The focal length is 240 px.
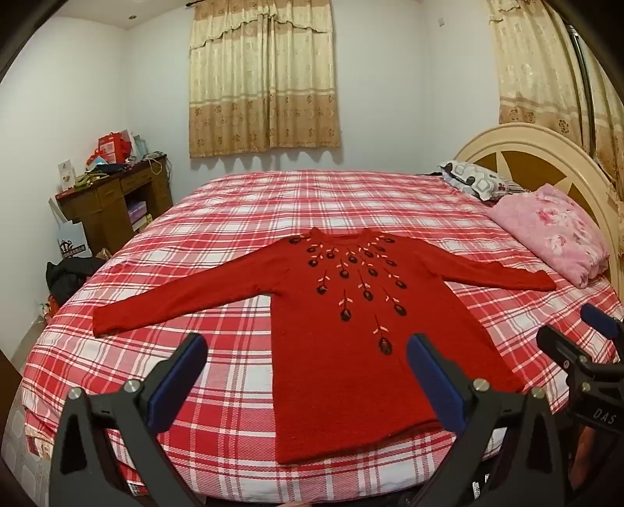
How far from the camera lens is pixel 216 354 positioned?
0.326 metres

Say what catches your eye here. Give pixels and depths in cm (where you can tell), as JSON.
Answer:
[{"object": "patterned pillow", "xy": [475, 181], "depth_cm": 102.1}, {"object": "red plaid bed", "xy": [242, 218], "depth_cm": 76.6}, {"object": "pink floral folded blanket", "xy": [553, 234]}, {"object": "round headboard", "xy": [545, 156]}, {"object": "cluttered brown desk", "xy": [113, 195], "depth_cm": 134.8}, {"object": "small red knitted sweater", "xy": [350, 343], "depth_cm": 33.6}]

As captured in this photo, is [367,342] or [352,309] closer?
[367,342]

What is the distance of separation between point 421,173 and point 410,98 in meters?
0.842

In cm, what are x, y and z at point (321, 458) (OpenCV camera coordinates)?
(1.8, 21.4, 20.4)

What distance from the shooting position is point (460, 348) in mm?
302

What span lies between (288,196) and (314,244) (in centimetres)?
45.2

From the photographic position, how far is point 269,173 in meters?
1.402

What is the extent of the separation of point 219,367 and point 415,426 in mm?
276

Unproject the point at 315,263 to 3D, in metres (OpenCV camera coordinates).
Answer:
(0.022, -0.006, 0.520)

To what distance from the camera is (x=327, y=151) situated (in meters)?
2.160

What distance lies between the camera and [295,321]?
1.234 ft

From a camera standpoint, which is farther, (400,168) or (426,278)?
(400,168)

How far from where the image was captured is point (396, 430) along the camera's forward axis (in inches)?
8.50

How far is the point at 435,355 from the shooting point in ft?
0.275

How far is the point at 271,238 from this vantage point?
2.084 feet

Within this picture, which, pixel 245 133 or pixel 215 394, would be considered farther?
pixel 245 133

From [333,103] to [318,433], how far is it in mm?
2380
